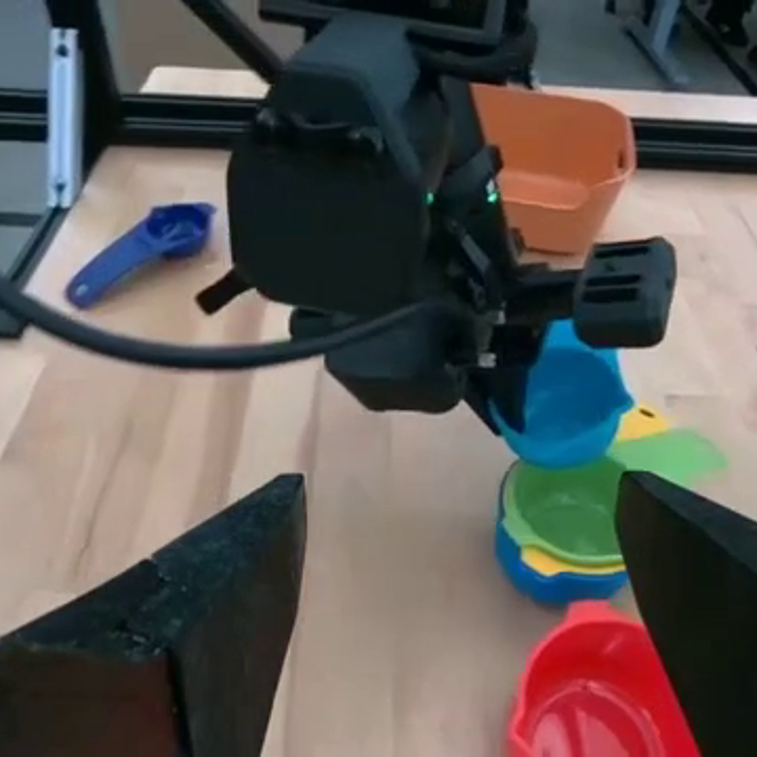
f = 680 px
### Would nudging the camera rightward bring the blue cup at pixel (581, 400) closer to the middle of the view?
Yes

### Relative to the red bowl at pixel (598, 707), is the camera's pointing error a leftward one?
Yes

### Which half of the photo would you search to find the part of the red bowl at pixel (598, 707), right or left?
Right

### If the gripper moved left, as seen from its wrist camera, would that carry it toward the blue cup at pixel (581, 400)?
No

